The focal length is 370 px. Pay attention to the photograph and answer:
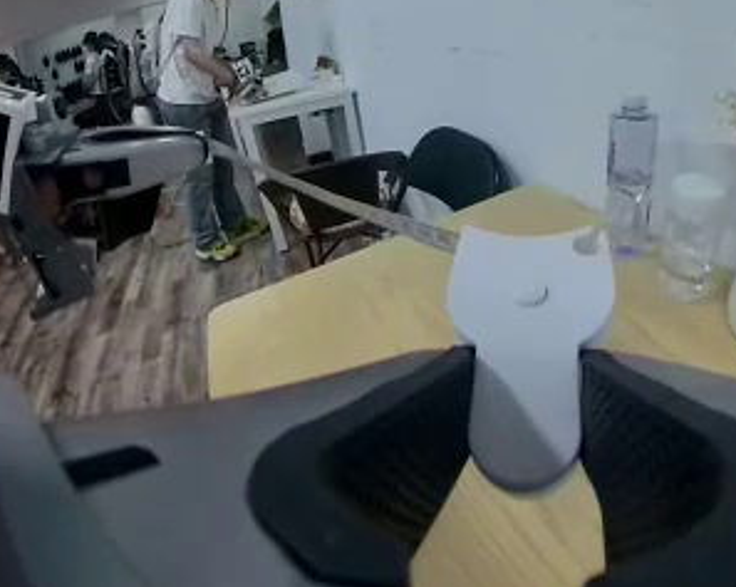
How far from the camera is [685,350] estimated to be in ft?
0.991

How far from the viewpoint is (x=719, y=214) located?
0.258 metres

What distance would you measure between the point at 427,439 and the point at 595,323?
0.059 m

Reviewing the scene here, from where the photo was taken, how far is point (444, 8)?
0.716m

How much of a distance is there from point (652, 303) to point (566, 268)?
36.3 cm

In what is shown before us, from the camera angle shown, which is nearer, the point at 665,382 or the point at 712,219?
the point at 665,382

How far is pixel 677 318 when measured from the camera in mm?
331

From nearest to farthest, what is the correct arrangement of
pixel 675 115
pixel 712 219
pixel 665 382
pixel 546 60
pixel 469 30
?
1. pixel 665 382
2. pixel 712 219
3. pixel 675 115
4. pixel 546 60
5. pixel 469 30

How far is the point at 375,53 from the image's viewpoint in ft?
4.192

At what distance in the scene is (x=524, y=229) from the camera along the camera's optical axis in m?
0.551

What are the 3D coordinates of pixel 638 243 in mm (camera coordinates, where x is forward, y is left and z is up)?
(415, -355, 49)

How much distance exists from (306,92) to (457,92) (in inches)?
46.38

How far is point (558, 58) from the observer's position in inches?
18.08

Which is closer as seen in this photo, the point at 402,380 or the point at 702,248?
the point at 402,380

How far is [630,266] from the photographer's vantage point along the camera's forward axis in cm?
41.5

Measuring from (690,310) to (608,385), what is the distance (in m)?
0.381

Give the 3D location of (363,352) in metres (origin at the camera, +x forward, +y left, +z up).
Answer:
(0.459, 0.006, -0.067)

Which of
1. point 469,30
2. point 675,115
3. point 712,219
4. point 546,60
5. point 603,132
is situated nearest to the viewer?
point 712,219

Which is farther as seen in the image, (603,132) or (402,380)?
(603,132)

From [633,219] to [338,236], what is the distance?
1.102 meters

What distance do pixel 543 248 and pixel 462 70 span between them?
0.821m

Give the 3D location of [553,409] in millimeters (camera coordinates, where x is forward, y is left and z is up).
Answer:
(105, -51, -37)

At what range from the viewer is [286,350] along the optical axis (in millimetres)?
498
